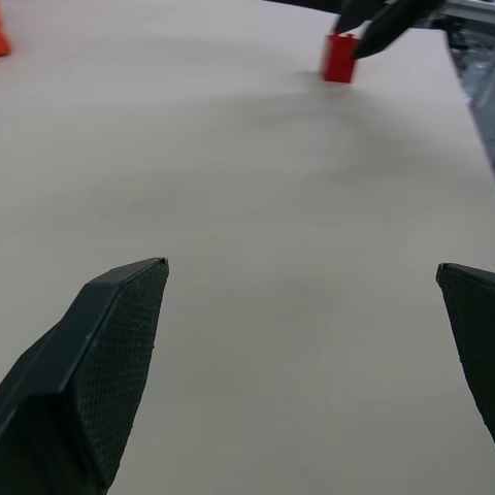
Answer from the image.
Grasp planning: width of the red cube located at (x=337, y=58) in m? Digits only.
0.032
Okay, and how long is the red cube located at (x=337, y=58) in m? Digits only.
0.045
